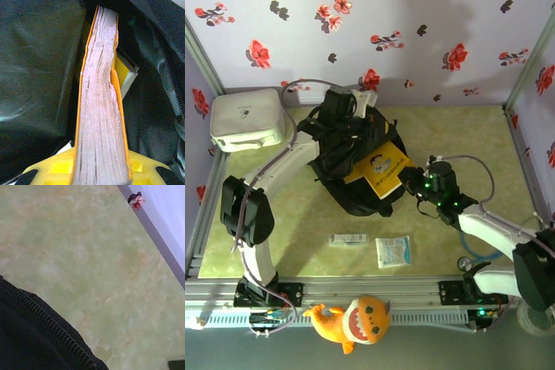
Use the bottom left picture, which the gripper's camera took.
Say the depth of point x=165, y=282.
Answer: 616 mm from the camera.
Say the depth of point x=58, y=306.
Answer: 428 mm from the camera.
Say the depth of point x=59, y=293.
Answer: 437 mm from the camera.
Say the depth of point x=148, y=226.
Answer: 682 mm from the camera.
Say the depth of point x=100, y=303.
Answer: 480 mm from the camera.
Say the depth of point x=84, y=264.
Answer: 492 mm from the camera.
